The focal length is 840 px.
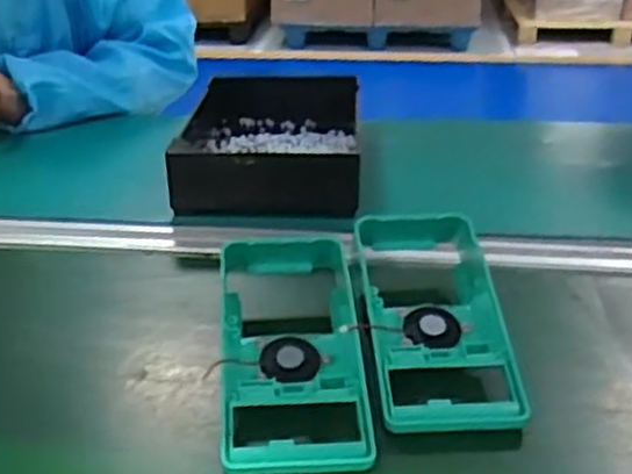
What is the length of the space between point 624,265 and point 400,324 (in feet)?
0.699

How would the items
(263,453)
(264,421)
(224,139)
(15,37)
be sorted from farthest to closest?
1. (15,37)
2. (224,139)
3. (264,421)
4. (263,453)

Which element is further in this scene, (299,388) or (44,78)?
(44,78)

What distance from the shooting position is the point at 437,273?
61.6 centimetres

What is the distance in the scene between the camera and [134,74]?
100.3 centimetres

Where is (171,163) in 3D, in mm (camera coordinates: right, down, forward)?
(-119, -61, 689)

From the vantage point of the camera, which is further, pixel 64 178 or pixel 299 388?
pixel 64 178

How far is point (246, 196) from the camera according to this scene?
691 mm

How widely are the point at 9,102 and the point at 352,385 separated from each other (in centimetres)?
59.9

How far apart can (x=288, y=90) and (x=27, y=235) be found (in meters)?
0.341

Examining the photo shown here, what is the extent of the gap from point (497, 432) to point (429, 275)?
17.4cm

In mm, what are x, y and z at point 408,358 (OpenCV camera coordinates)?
(54, 71, 497)

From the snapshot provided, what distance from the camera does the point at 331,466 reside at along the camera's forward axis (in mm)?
432

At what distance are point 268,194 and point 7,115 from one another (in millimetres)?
369

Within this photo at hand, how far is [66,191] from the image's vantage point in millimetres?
993

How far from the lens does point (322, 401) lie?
18.23 inches

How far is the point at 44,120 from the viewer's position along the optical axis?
2.982ft

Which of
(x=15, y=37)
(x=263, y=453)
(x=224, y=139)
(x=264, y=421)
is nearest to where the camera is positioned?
(x=263, y=453)

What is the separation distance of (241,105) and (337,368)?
487mm

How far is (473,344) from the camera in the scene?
0.510 metres

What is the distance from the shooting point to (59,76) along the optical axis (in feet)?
3.076

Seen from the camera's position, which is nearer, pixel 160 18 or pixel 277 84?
pixel 277 84

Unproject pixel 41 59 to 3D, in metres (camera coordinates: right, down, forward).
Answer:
(-0.311, -0.201, 0.938)
